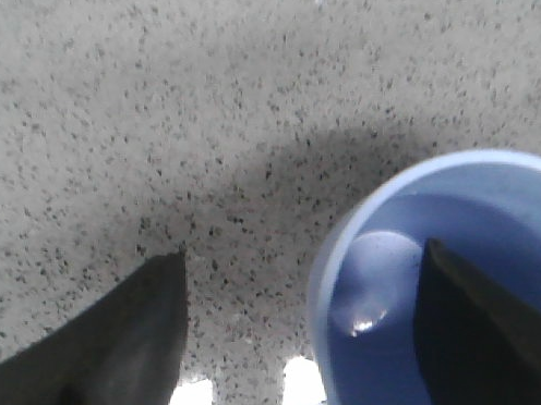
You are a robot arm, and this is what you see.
Tell me the distance from the camera to the spot at pixel column 296, row 204. Measure in cm.
21.8 cm.
Is the spot at pixel column 44, row 226 less than 9 cm from the camera?
No.
Say whether the spot at pixel column 62, row 366 is located less than 10 cm from the camera that shot this.
Yes.
Guess how far the spot at pixel column 313, row 191 is from the lens. Measure in cm.
21.9 cm.
depth of the spot at pixel column 5, row 207
Measure in cm.
21.5 cm.
How far from the camera would you say the spot at pixel column 84, row 255 is in cm?
21.4 cm.
